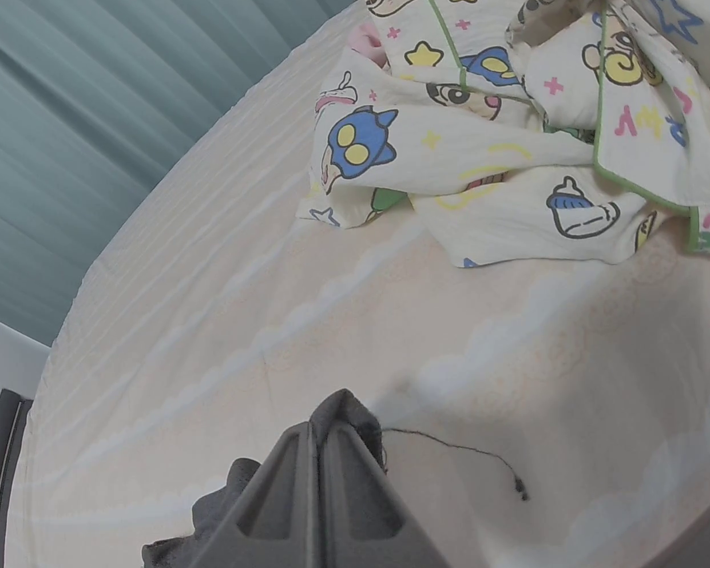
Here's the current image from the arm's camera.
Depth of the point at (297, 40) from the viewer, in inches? Roughly 39.2 in from the viewpoint.
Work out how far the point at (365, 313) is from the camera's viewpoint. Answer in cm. It's 15.0 cm away.
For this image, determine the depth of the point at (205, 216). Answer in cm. The depth is 36.3 cm.
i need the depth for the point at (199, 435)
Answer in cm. Depth: 16.9 cm.
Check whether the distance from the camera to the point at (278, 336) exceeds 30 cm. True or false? False.
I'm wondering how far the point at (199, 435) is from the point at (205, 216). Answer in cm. About 29.3 cm, straight-line.
